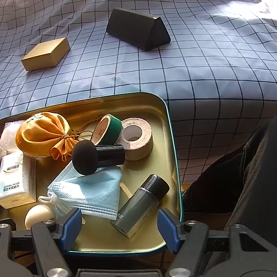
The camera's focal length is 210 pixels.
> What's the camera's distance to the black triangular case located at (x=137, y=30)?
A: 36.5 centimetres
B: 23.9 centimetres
A
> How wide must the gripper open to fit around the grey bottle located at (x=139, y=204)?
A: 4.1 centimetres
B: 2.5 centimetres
B
